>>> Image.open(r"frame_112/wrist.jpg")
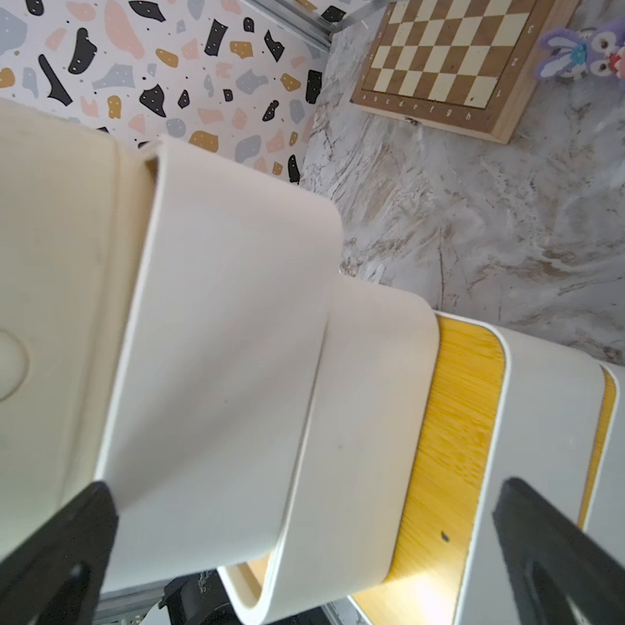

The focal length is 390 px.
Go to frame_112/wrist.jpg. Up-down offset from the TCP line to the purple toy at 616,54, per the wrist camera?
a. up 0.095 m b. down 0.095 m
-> a
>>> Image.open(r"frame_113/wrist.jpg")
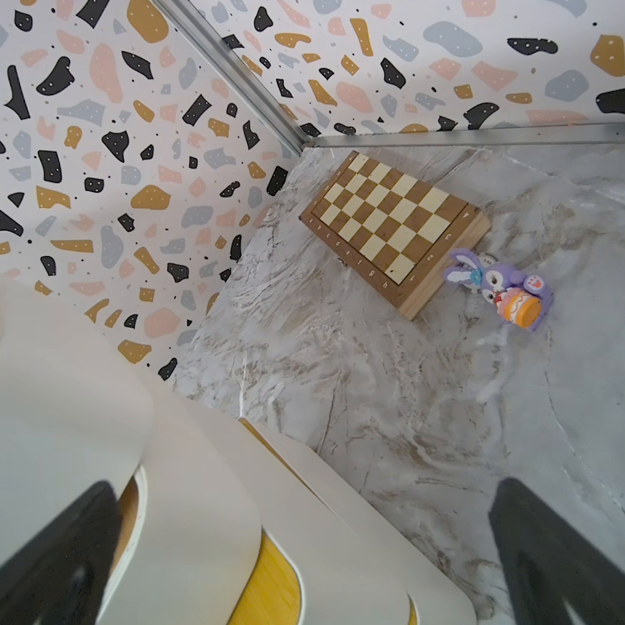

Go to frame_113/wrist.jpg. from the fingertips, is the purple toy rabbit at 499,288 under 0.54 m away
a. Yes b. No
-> a
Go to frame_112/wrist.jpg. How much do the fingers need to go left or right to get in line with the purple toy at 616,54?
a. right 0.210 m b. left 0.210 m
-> a
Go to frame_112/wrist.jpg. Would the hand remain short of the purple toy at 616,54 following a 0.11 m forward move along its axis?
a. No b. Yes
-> b
